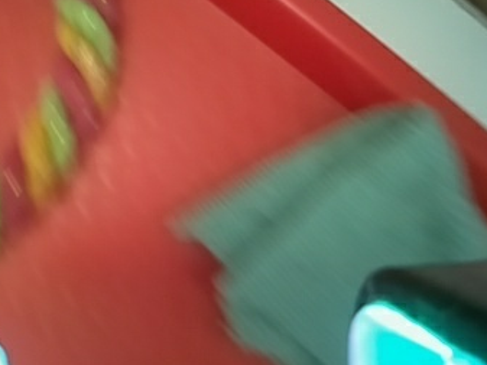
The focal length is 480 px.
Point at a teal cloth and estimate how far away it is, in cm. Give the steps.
Pixel: (372, 196)
Edge pixels: (228, 324), (467, 191)
Size in the image = sqrt((467 - 228)^2 + (324 - 191)^2) = 274 px
Real size: about 8.2 cm
Distance from the camera = focal length * real size / size in the image = 480 * 8.2 / 274 = 14.4 cm
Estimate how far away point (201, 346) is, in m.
0.148
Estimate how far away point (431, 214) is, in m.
0.141
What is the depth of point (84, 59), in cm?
13.8
